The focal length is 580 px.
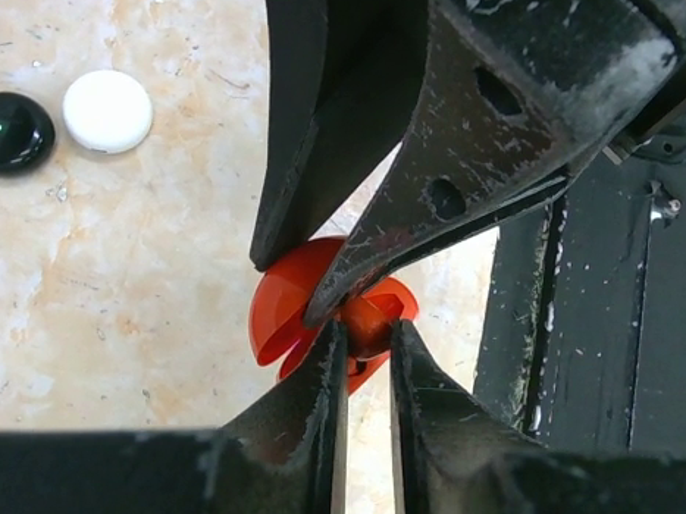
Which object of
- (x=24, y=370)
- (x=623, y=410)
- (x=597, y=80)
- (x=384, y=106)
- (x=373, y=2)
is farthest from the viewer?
(x=623, y=410)

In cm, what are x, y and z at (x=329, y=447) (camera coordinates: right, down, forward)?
(-0.2, 3.0, 9.0)

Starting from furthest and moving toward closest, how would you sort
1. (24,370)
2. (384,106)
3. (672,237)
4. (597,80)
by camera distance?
(672,237) > (24,370) > (384,106) > (597,80)

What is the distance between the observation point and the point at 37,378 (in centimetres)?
32.0

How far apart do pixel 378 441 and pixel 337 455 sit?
0.242 m

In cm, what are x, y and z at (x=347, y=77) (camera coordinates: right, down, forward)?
(0.1, -3.3, 10.5)

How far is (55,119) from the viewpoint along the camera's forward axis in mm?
349

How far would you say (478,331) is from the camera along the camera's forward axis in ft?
1.167

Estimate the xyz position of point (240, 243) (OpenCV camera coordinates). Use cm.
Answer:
(-6.1, -0.8, 34.8)

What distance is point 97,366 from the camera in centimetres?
32.5

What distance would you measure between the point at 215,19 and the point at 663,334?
0.355 metres

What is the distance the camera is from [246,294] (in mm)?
342

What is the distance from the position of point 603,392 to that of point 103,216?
323 mm

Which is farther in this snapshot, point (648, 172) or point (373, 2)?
point (648, 172)

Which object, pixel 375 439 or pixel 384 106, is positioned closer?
pixel 384 106

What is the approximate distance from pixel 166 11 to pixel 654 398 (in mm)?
398

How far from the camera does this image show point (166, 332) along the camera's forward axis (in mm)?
333

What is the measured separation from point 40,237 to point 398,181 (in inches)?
11.74

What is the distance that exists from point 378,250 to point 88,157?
0.942 feet

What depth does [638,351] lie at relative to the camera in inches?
14.14

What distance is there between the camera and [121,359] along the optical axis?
0.327 meters

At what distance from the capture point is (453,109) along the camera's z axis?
7.4cm
